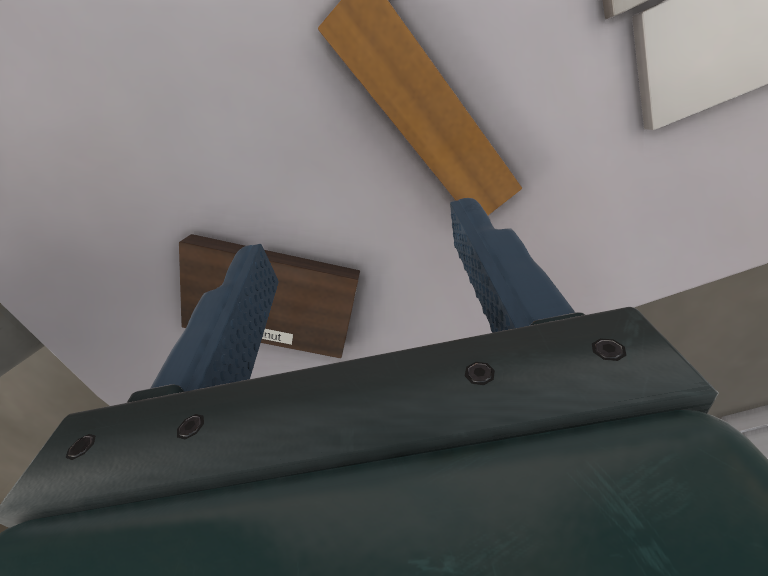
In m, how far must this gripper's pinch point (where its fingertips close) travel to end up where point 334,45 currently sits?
0.145

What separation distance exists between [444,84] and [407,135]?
0.120ft

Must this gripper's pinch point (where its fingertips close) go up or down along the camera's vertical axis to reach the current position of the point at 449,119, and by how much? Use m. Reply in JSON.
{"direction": "up", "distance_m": 0.090}

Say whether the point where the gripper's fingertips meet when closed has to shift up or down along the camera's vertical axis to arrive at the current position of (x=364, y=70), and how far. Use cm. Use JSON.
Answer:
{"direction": "up", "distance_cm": 11.5}

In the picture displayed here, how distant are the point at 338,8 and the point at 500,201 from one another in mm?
155

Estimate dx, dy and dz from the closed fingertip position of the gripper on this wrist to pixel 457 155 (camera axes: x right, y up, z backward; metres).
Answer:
(0.059, 0.070, -0.093)

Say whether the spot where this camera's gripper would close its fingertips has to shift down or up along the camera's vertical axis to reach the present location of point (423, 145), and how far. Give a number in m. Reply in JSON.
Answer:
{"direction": "up", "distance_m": 0.076}

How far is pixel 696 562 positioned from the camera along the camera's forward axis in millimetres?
36

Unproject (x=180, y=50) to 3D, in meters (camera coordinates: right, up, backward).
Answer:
(-0.133, 0.155, -0.238)

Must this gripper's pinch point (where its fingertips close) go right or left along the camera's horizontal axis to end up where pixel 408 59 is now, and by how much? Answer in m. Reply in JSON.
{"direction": "right", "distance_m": 0.025}

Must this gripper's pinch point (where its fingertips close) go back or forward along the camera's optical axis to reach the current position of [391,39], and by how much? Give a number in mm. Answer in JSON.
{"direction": "forward", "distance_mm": 65}

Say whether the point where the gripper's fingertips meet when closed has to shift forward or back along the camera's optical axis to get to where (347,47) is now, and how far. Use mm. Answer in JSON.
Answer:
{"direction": "forward", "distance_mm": 67}

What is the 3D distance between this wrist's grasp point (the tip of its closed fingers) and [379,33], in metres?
0.146

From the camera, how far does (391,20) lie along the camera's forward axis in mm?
212

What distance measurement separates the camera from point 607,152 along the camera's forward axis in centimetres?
26.0

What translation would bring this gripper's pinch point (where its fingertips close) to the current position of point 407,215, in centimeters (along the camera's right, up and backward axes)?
(2.8, 3.8, -13.3)

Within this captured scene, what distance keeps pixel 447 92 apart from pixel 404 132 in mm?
35

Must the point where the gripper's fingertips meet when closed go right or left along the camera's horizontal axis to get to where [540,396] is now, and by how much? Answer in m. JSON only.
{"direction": "right", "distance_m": 0.033}

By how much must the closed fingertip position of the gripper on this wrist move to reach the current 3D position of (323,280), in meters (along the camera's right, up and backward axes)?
(-0.038, -0.013, -0.137)

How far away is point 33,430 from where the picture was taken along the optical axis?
57.91 inches
